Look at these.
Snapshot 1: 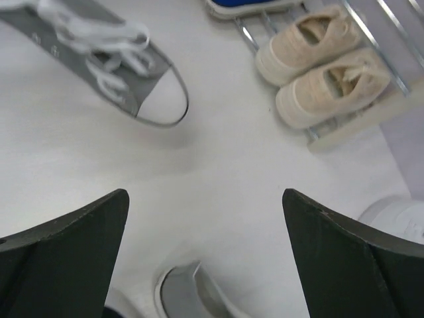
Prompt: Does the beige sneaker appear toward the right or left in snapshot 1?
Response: right

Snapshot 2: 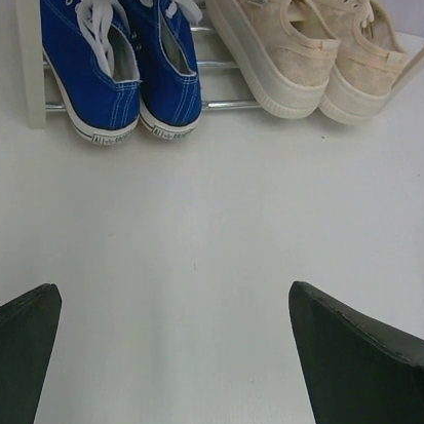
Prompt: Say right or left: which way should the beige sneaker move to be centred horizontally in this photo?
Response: left

